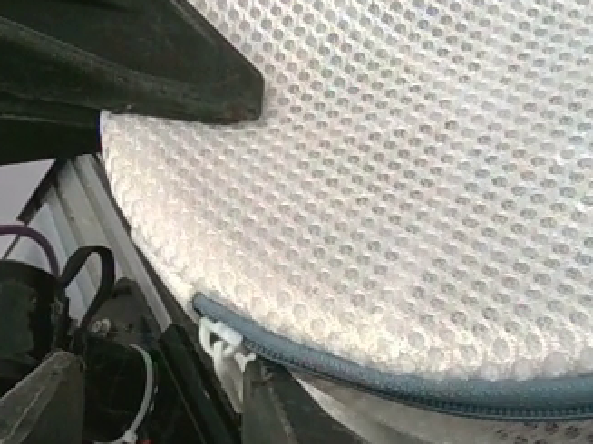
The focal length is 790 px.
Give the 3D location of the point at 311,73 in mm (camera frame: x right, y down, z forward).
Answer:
(3, -33, 182)

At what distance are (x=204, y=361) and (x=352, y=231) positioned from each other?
0.343 metres

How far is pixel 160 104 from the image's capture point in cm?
16.8

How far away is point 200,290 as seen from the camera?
147 millimetres

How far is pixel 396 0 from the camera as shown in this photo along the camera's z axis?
7.41 inches

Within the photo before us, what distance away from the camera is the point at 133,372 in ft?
1.492

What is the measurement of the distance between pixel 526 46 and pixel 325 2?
4.6 centimetres

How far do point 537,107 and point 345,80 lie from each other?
0.134 ft

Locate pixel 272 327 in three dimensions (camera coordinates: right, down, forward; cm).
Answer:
(-0.4, 1.9, 13.8)

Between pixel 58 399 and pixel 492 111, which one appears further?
pixel 492 111

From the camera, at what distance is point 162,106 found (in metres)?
0.168

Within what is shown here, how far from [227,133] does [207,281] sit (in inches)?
1.56

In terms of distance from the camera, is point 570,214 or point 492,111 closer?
point 570,214

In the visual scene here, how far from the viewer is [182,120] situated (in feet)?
0.563

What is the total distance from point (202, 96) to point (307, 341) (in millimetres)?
62

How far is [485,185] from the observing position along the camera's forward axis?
155mm

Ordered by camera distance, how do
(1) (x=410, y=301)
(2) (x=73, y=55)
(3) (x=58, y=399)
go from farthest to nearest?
(2) (x=73, y=55), (1) (x=410, y=301), (3) (x=58, y=399)

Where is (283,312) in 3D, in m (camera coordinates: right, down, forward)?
(-0.003, 0.016, 0.138)

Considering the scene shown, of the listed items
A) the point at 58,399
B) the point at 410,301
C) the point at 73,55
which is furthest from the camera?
the point at 73,55

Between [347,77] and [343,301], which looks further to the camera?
[347,77]

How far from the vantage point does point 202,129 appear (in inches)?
6.75

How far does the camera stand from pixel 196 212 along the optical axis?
0.156 meters

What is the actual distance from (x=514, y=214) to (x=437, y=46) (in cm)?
4.9
